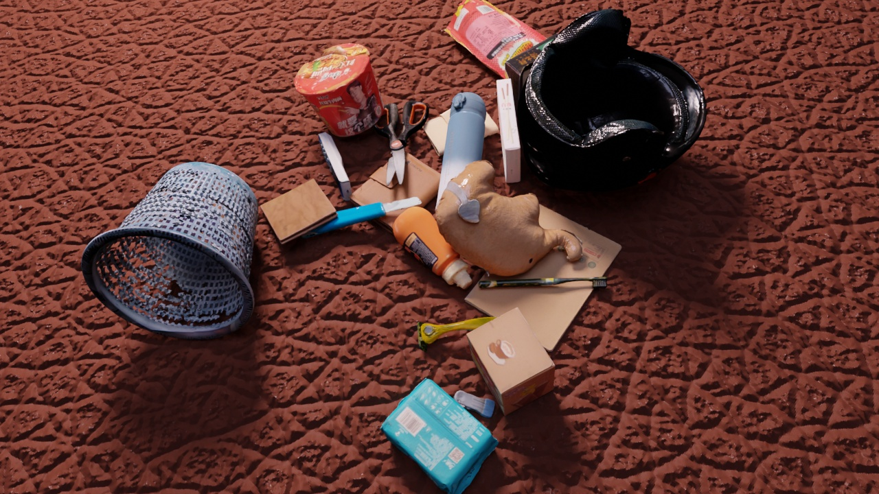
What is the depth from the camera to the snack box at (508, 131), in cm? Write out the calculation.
Edges: (503, 78), (514, 183)
Actual span across the view ≈ 17.3 cm
Span in pixels = sqrt((514 - 503)^2 + (183 - 78)^2) = 106 px
Focal length ≈ 630 px
Distance from the camera = focal length * actual span / span in pixels = 630 * 17.3 / 106 = 102.8 cm
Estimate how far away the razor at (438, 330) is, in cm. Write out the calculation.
Edges: (419, 347), (493, 317)
Actual span across the view ≈ 11.2 cm
Span in pixels = sqrt((493 - 419)^2 + (347 - 317)^2) = 80 px
Distance from the camera = focal length * actual span / span in pixels = 630 * 11.2 / 80 = 88.2 cm
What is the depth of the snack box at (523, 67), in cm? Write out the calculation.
Edges: (555, 34), (516, 107)
Actual span across the view ≈ 14.2 cm
Span in pixels = sqrt((555 - 516)^2 + (107 - 34)^2) = 83 px
Distance from the camera = focal length * actual span / span in pixels = 630 * 14.2 / 83 = 107.8 cm
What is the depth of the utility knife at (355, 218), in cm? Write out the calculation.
Edges: (304, 234), (421, 201)
Actual span across the view ≈ 19.1 cm
Span in pixels = sqrt((421 - 304)^2 + (234 - 201)^2) = 122 px
Distance from the camera = focal length * actual span / span in pixels = 630 * 19.1 / 122 = 98.6 cm
